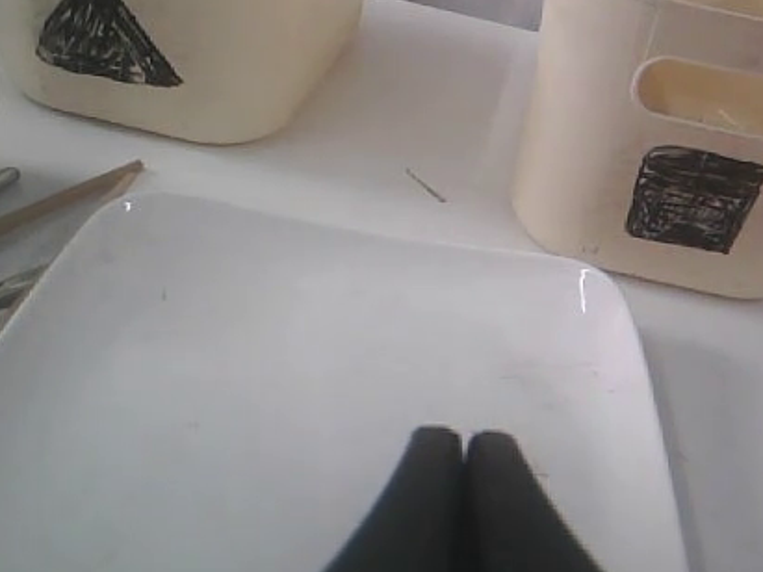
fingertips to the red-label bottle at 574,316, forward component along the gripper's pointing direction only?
not visible
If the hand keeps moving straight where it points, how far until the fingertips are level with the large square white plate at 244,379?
158 millimetres
